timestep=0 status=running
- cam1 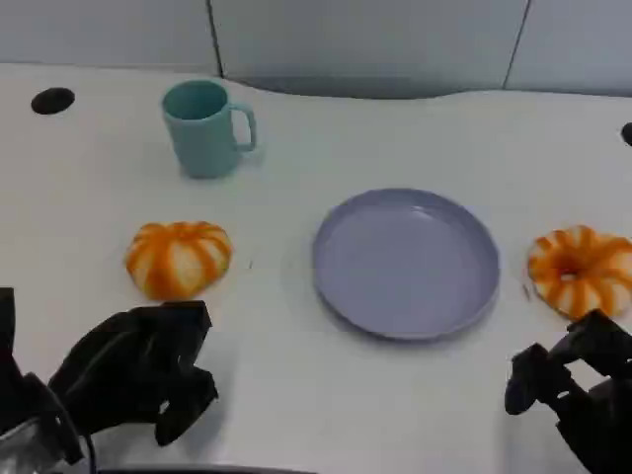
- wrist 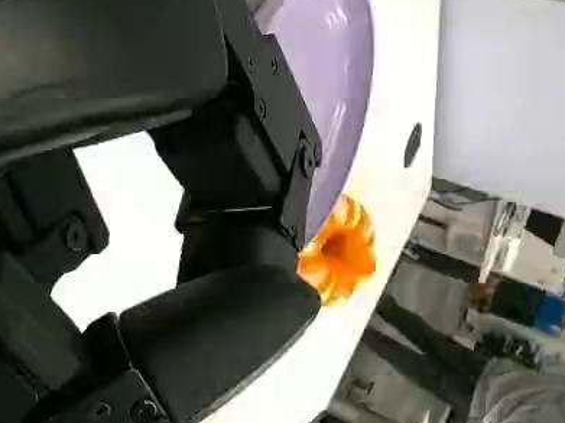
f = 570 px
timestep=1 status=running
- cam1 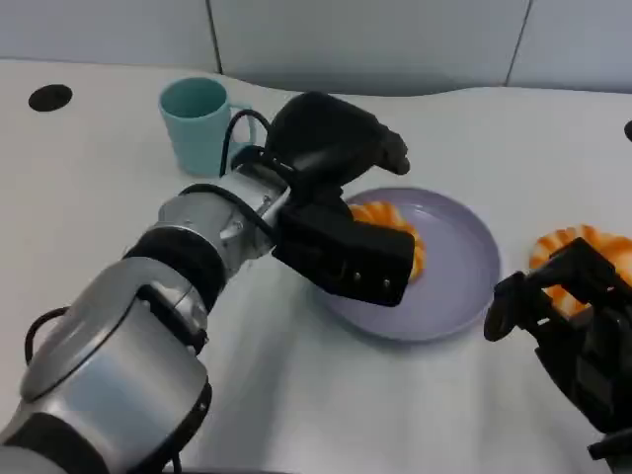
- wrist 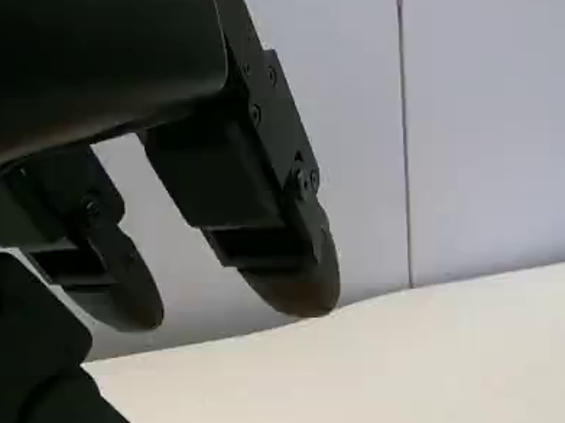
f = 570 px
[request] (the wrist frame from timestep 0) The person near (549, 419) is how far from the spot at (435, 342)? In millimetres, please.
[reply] 616
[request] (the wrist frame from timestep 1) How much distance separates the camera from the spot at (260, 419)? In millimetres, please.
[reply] 342
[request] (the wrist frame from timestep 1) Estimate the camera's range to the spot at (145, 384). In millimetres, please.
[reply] 392
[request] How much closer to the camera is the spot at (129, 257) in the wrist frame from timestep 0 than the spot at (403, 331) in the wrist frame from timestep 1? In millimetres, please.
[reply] 148
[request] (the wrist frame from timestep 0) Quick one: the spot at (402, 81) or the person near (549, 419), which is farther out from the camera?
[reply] person near (549, 419)
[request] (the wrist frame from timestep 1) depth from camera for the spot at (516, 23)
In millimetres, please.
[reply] 470
